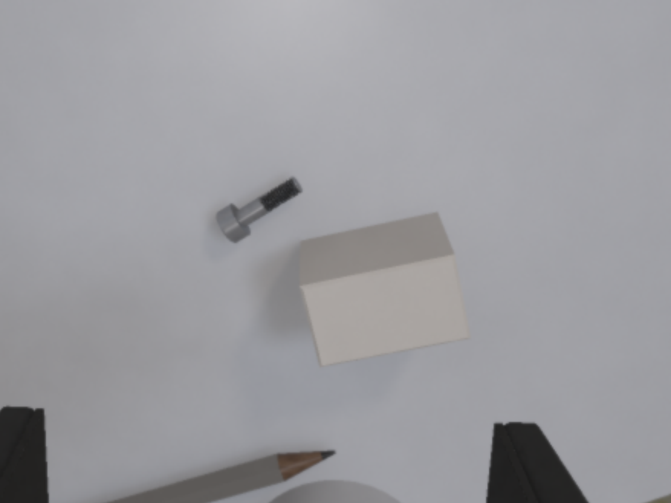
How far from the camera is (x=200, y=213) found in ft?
1.01

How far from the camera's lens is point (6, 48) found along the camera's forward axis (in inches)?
11.32

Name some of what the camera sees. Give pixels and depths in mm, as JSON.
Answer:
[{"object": "bolt", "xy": [254, 210], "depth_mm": 299}, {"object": "block", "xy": [381, 289], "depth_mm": 277}, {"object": "pencil", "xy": [175, 497], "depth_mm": 334}]

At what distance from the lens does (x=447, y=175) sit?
0.31 meters

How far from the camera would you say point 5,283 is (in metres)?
0.32

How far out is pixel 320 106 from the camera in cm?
29.7

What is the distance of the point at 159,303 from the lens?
1.047 feet

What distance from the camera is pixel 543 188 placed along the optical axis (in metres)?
0.31

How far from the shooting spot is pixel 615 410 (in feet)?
1.11
